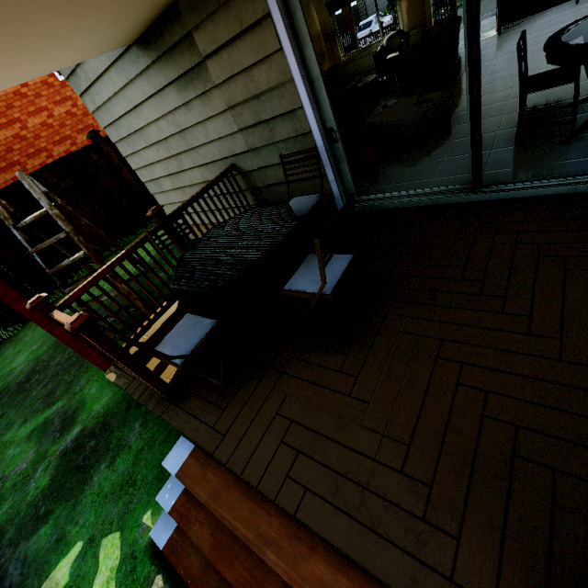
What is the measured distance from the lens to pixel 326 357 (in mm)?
2186

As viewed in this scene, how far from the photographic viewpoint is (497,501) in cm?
127

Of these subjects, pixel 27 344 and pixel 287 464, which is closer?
pixel 287 464

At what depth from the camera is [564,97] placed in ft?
11.6

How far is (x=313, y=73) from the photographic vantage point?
9.30 ft

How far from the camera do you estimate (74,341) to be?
3.21 meters

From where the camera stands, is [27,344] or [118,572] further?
[27,344]

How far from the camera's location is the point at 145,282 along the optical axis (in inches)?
223

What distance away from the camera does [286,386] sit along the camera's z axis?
2148mm

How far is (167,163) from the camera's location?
15.9 ft

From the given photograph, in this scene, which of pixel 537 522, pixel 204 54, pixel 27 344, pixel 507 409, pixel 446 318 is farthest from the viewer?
pixel 27 344

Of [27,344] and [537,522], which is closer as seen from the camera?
[537,522]

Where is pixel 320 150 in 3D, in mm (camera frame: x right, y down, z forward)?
(292, -1602, 3275)

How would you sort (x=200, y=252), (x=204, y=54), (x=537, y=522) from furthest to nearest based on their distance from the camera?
(x=204, y=54) → (x=200, y=252) → (x=537, y=522)

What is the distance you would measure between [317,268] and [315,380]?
2.63ft

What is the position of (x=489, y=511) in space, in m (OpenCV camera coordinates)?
(0.84, 0.93, 1.26)

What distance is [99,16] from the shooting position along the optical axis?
234 centimetres

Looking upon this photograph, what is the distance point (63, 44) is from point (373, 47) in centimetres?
931

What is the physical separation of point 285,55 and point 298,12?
12.4 inches

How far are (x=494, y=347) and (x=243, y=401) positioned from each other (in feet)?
5.62

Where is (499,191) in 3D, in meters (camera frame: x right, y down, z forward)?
(1.86, -0.93, 2.66)

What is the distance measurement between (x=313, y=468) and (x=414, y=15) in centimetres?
1096

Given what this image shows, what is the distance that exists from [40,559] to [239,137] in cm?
454
